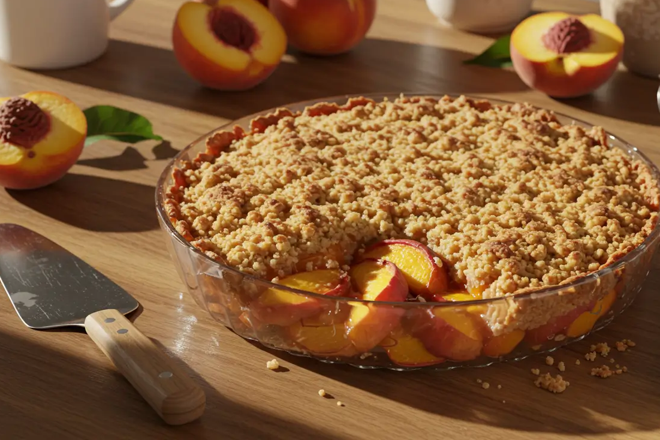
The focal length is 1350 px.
### Length of the golden crumble crust @ [417, 190] (longest side)? Tell me briefly.
About 274 millimeters.

### Depth estimate for the glass pie dish @ [417, 318], please. Answer in a sentence.
The camera is 640 millimeters from the glass pie dish @ [417, 318].

